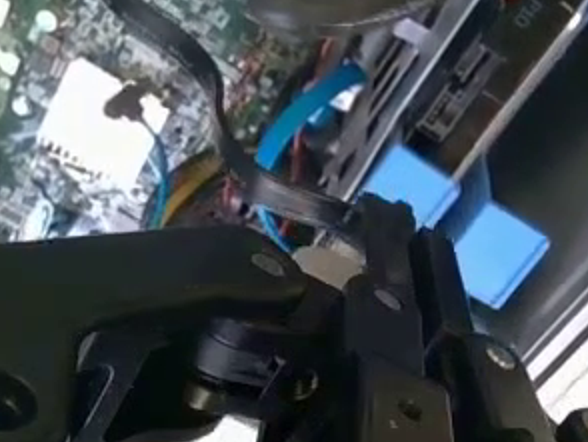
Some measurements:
measured depth of the spot at x=277, y=83 ... 34.0cm
camera-nearest of the spot at x=83, y=217 and the spot at x=139, y=293 ... the spot at x=139, y=293
the spot at x=445, y=317 or the spot at x=113, y=297 in front ... the spot at x=113, y=297
depth of the spot at x=325, y=95 ... 24.7cm
depth to the spot at x=177, y=215 ... 30.4cm
Distance (the spot at x=325, y=95, the spot at x=177, y=215) ... 8.7cm
